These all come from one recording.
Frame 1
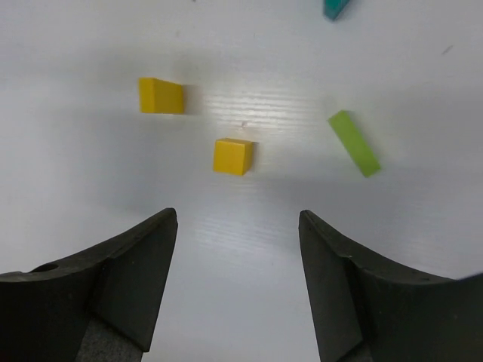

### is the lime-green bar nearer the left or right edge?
Right.

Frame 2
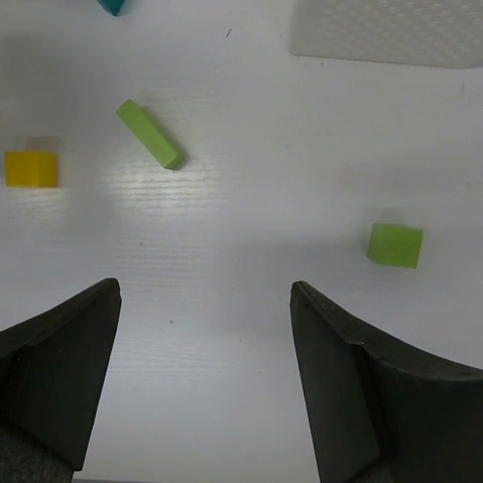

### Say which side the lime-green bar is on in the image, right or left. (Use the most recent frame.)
Left.

